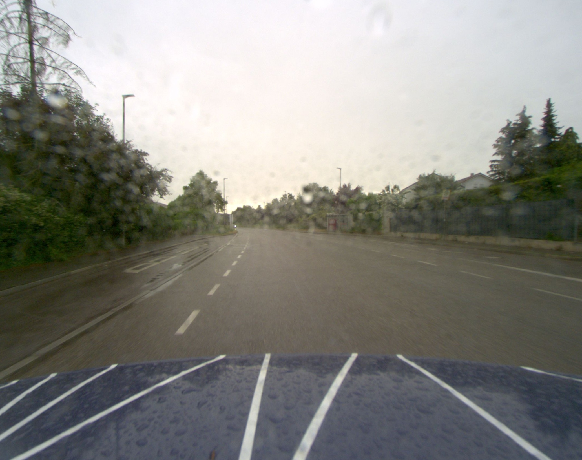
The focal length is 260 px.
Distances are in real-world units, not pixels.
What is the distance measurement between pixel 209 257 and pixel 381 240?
1414 centimetres

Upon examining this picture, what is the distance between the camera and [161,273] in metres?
8.25

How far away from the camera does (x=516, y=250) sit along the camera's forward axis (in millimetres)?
12444

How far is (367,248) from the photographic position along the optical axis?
610 inches

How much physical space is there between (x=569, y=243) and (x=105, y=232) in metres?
21.6

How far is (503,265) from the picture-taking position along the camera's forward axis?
9451 millimetres

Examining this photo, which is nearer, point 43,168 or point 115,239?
point 43,168

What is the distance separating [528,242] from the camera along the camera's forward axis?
1254 centimetres

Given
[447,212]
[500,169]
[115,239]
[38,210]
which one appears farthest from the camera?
[500,169]

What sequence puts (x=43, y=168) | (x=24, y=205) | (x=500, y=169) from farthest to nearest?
(x=500, y=169) → (x=43, y=168) → (x=24, y=205)

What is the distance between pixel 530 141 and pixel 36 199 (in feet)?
101

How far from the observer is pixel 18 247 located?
23.3 ft

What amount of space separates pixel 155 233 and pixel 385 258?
14827 mm

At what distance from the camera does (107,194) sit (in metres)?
11.2

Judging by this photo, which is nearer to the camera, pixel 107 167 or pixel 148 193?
pixel 107 167

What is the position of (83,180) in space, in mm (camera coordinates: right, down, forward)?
(-9281, -2196, 10593)

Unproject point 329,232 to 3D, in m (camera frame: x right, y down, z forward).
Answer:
(4.86, 0.28, 34.42)

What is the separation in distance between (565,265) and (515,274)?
2.83 meters

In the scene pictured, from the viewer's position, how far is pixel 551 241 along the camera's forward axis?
11654 millimetres

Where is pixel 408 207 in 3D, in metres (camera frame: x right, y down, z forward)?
(10.02, -1.98, 23.26)

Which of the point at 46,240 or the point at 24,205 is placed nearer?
the point at 24,205

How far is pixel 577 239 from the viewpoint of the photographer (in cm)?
1099

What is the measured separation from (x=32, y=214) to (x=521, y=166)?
2928 centimetres
